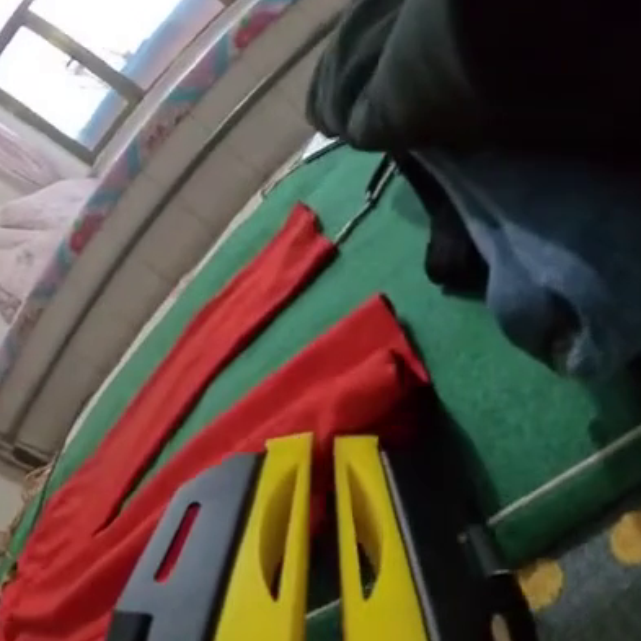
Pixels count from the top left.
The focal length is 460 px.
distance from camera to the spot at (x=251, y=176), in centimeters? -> Estimated at 159.0 cm.
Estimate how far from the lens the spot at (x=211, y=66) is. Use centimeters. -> It's about 138.6 cm away.
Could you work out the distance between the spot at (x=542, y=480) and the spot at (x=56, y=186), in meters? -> Looks like 3.526 m.
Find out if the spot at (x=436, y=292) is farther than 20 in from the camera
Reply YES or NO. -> NO
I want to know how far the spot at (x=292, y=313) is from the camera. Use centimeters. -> 49.2 cm or so.
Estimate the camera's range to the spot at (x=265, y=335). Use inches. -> The spot at (x=265, y=335) sits about 20.0 in away.
